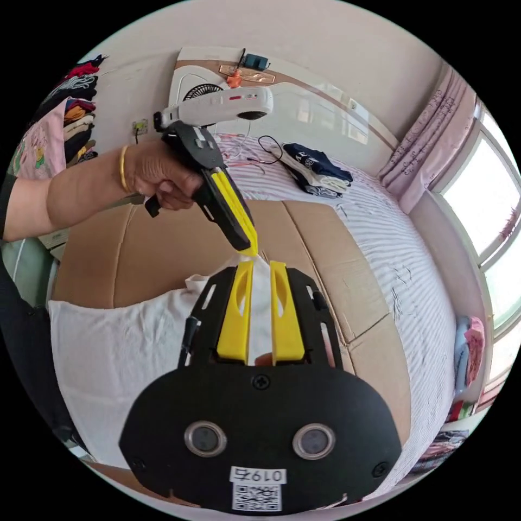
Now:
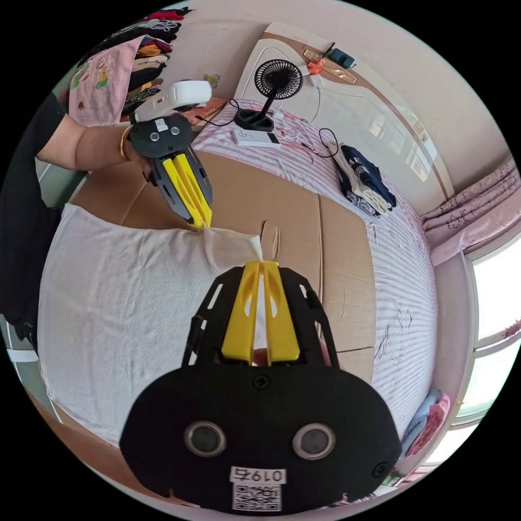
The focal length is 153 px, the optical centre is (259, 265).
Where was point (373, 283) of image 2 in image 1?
[363, 257]
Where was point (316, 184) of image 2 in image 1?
[275, 192]
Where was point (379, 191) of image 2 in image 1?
[333, 174]
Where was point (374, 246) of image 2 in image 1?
[349, 224]
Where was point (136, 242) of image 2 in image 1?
[135, 319]
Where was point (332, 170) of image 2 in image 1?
[284, 172]
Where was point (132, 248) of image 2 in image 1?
[134, 327]
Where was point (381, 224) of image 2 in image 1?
[347, 202]
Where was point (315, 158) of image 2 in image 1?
[264, 167]
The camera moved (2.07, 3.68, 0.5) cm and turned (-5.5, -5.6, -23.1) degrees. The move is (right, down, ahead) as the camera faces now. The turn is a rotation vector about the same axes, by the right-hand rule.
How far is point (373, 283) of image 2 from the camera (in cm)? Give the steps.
Match in image 1: (363, 257)
Lens distortion: too large to triangulate
Depth ≈ 54.1 cm
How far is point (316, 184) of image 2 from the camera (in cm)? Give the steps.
Match in image 1: (275, 192)
Lens distortion: too large to triangulate
Depth ≈ 60.2 cm
